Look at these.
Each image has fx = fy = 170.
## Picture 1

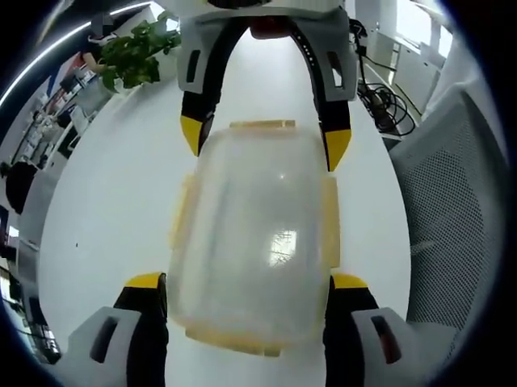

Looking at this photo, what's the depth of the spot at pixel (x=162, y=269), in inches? about 7.0 inches
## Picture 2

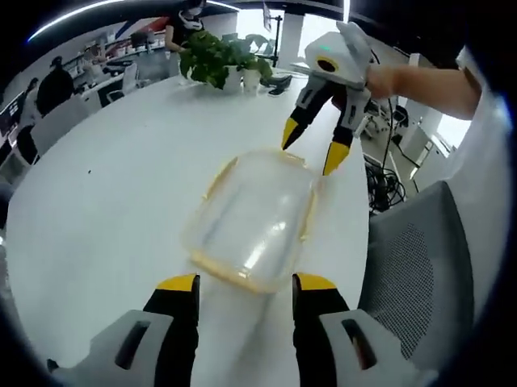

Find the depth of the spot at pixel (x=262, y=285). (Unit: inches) about 7.4 inches
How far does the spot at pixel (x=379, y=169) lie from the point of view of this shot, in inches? about 21.8 inches
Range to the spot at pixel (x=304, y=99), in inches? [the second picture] about 8.4 inches
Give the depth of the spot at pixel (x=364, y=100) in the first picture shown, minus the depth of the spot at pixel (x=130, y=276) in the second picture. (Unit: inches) 9.3 inches
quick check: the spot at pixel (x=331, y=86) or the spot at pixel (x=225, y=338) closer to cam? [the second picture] the spot at pixel (x=225, y=338)
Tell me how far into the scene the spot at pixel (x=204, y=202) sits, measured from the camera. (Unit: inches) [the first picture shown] about 6.3 inches
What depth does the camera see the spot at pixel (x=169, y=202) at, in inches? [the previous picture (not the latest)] about 8.6 inches
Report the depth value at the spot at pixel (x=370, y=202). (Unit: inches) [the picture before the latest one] about 6.8 inches
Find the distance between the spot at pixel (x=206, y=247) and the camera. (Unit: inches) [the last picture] about 8.4 inches
